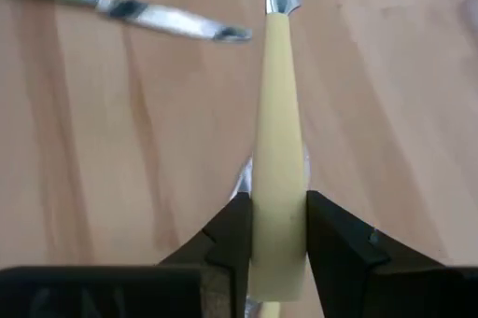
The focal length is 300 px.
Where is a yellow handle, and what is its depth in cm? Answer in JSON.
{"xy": [276, 274], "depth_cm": 9.2}
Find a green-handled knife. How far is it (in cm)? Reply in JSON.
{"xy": [168, 20], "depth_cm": 22.8}
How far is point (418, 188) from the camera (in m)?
0.24
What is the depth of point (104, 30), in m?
0.21
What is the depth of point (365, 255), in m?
0.06
